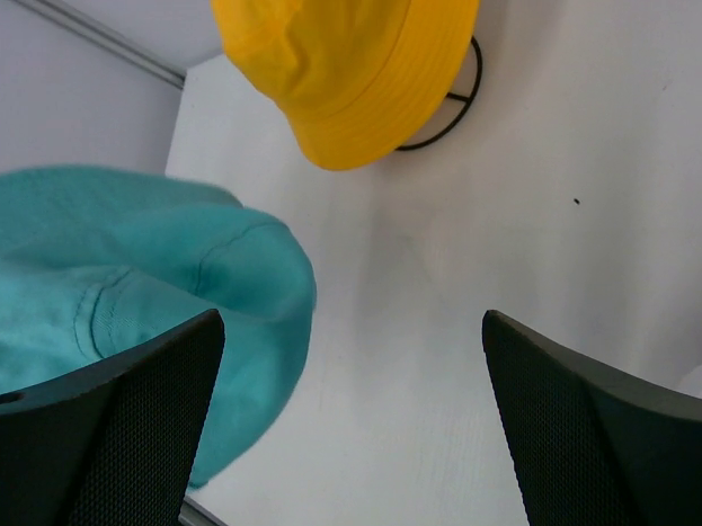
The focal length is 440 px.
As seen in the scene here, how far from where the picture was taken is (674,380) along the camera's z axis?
0.293 m

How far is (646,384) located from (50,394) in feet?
0.363

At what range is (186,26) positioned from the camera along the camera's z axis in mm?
737

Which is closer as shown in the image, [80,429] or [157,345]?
[80,429]

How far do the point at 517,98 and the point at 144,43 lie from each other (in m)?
0.710

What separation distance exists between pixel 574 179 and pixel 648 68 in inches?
3.97

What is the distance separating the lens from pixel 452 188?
433mm

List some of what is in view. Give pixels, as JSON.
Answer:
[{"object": "thin black wire stand", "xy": [478, 76]}]

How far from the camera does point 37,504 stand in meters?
0.067

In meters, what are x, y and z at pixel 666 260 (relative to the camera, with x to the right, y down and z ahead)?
(0.227, -0.002, 0.310)

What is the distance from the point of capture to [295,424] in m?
0.501

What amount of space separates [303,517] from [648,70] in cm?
52.9

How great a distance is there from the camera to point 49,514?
0.070 metres

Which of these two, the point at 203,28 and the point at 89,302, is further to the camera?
the point at 203,28

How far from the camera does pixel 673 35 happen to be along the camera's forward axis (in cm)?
33.7

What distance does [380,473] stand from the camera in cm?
42.0

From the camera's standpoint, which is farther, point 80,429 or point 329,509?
point 329,509

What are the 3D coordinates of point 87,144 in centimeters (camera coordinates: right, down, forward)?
(-47.4, -21.3, 79.3)
